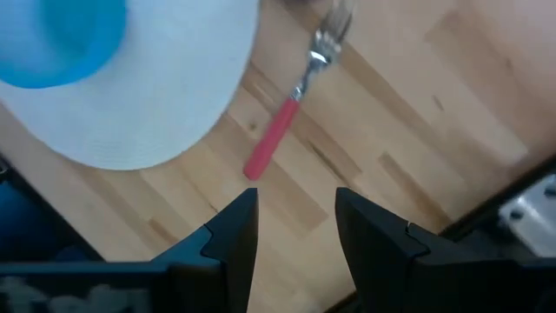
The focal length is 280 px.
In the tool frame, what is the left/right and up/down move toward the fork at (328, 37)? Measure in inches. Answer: Move 1.4 inches right and 2.5 inches up.
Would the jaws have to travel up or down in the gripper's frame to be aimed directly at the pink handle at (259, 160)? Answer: Go down.
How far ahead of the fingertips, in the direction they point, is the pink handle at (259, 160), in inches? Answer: It's 6.9 inches.
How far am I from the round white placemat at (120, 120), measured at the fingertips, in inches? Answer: The gap is 11.6 inches.
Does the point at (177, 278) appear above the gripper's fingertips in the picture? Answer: No.
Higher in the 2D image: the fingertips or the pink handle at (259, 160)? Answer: The pink handle at (259, 160) is higher in the 2D image.
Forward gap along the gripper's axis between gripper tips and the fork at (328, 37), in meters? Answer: 0.182 meters more.
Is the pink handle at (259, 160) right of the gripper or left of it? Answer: Hmm, left.
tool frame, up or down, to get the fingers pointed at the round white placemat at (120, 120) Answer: Shift down.
